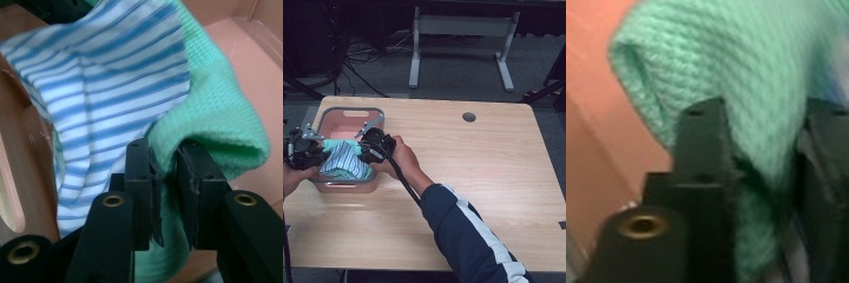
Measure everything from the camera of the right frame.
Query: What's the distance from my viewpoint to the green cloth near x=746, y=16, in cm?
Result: 10.6 centimeters
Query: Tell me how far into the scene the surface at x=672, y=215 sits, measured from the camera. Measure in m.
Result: 0.077 meters
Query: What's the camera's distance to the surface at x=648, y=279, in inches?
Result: 2.5 inches
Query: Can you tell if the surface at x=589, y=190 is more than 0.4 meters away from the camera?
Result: no
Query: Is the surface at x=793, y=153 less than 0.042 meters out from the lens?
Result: no
